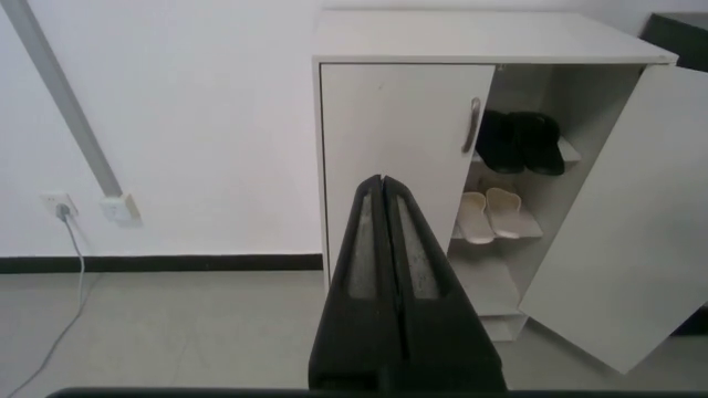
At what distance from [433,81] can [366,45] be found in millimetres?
99

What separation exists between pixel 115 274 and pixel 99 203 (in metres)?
0.27

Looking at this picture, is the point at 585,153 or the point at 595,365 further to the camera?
the point at 595,365

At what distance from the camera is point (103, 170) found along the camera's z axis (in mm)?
848

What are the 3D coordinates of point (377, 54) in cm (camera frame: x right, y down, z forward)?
(3.2, -18.5, 45.1)

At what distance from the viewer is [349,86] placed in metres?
0.47

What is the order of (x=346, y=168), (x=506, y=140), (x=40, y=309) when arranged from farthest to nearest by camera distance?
(x=40, y=309) → (x=506, y=140) → (x=346, y=168)

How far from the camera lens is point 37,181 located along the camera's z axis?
2.899ft

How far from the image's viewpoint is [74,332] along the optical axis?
0.96 metres

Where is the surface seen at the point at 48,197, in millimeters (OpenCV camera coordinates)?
(-764, -16, 913)

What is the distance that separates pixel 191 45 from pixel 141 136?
25.1 cm

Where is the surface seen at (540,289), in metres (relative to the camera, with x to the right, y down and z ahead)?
(0.409, 0.186, 0.785)

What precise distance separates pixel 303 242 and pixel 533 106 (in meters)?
0.67

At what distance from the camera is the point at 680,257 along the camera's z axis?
573 millimetres

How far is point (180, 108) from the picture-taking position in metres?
0.77

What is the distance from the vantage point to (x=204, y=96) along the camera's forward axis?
754 millimetres

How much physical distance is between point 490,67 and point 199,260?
0.91 m

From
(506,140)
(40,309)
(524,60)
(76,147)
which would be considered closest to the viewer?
(524,60)

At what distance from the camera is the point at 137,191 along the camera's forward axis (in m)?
0.90

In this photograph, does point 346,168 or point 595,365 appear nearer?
point 346,168

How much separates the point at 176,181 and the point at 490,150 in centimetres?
71.7

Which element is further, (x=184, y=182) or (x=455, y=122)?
(x=184, y=182)

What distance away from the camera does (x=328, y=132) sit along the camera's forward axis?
512 millimetres
